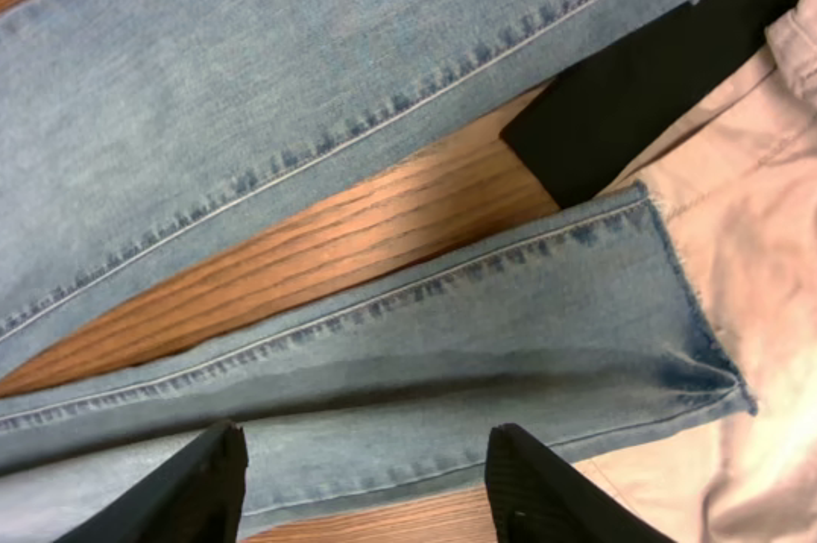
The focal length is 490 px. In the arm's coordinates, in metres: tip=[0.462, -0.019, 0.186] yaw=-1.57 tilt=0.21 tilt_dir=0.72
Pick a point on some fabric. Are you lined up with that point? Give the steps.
Fabric: pixel (603, 111)
Where the gripper would land: (413, 238)
Error right in the image ~ 0.090 m
Error up in the image ~ 0.069 m
Image right, in the arm's axes = (cos(yaw), sin(yaw)) = (cos(-1.57), sin(-1.57)) = (0.001, -1.000)
Image up, in the arm's axes = (-sin(yaw), cos(yaw)) = (1.000, 0.001)
Move = error right * image right + error up * image up = 0.090 * (0.001, -1.000) + 0.069 * (1.000, 0.001) = (0.069, -0.090) m
Target = tip + move = (0.462, -0.019) + (0.069, -0.090) = (0.531, -0.109) m
Distance to move = sqrt(0.069**2 + (-0.090)**2) = 0.113 m
Lined up (within 0.02 m)? 0.113 >= 0.02, so no
